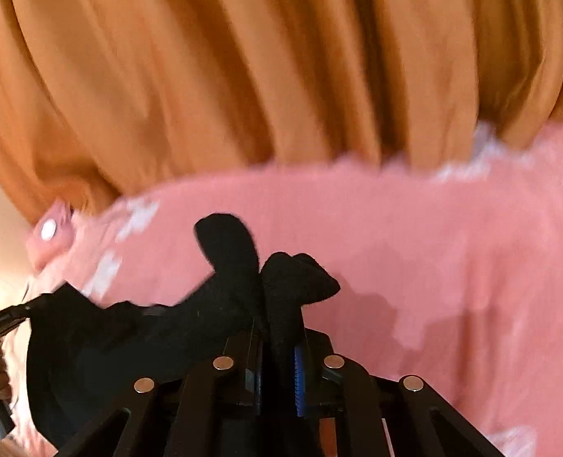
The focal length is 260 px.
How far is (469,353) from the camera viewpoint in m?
0.146

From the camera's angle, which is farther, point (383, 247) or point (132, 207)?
point (132, 207)

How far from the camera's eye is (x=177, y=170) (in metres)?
0.458

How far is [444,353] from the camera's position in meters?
0.154

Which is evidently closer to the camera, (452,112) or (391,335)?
(391,335)

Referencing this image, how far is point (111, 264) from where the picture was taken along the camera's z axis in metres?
0.380

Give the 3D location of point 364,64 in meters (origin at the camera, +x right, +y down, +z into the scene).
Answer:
(0.101, -0.206, 0.258)

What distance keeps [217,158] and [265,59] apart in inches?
7.88

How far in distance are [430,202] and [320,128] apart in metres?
0.183

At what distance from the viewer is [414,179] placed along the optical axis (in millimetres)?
307

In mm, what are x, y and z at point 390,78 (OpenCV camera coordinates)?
(135, -190, 259)

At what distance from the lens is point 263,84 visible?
301 mm

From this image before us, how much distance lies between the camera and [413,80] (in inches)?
9.56

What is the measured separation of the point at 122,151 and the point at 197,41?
24.6 cm

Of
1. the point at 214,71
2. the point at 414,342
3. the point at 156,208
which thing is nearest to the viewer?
the point at 414,342

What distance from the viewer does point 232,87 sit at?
33.4 centimetres

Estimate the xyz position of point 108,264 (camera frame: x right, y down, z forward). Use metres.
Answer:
(-0.314, 0.060, 0.383)

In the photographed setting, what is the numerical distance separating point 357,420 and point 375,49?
34.9cm

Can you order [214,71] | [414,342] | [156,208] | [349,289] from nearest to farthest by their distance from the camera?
[414,342] < [349,289] < [214,71] < [156,208]

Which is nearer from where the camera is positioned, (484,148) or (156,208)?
(484,148)

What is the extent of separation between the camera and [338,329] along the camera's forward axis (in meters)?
0.200

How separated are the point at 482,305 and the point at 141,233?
0.495 meters

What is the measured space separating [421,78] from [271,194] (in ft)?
0.858
